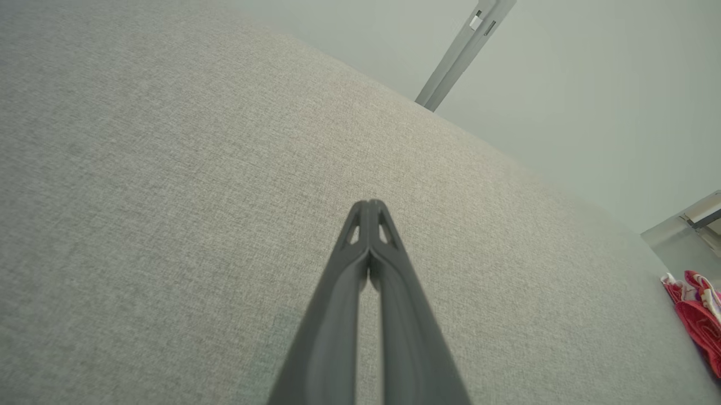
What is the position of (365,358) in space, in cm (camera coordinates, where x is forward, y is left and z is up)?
(15.1, -0.2, -9.4)

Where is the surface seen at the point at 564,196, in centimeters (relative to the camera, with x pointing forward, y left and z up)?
(44.0, -33.0, -0.9)

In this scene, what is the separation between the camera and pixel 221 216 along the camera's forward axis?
162mm

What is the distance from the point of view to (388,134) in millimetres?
306

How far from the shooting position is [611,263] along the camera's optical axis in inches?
13.80

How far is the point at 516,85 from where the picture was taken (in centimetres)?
71.4

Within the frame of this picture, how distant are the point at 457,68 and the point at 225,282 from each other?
742 mm

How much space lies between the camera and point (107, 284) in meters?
0.121

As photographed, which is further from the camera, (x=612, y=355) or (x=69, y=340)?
(x=612, y=355)

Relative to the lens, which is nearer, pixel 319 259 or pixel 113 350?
pixel 113 350

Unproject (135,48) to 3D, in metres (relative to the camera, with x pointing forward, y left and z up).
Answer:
(0.220, 0.190, 0.120)

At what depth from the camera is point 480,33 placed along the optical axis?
646 millimetres

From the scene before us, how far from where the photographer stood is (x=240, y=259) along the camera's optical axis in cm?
15.3

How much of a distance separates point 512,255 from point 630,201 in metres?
0.997

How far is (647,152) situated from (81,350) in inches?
46.81

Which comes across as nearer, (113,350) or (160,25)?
(113,350)

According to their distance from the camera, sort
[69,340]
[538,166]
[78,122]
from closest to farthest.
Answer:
[69,340] < [78,122] < [538,166]

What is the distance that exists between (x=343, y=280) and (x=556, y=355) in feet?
0.776

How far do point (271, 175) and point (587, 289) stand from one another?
0.337 meters

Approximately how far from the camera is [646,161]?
0.794 metres

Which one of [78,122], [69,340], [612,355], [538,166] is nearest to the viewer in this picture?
[69,340]

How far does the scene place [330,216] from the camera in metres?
0.197

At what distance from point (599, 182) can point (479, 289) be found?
0.942 m
